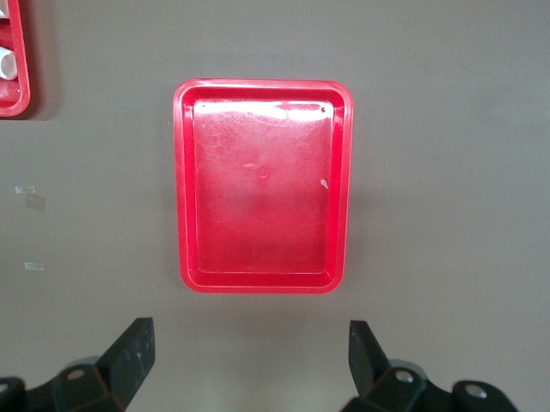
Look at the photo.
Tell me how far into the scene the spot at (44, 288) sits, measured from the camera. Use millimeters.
Approximately 569 millimeters.
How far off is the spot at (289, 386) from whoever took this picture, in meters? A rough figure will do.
The depth is 0.61 meters.
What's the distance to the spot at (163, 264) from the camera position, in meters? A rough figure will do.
Depth: 0.56 meters.
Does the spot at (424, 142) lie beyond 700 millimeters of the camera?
no
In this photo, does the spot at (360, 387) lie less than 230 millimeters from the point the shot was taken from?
yes
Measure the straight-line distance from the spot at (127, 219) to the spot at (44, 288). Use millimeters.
It's about 199 millimeters.
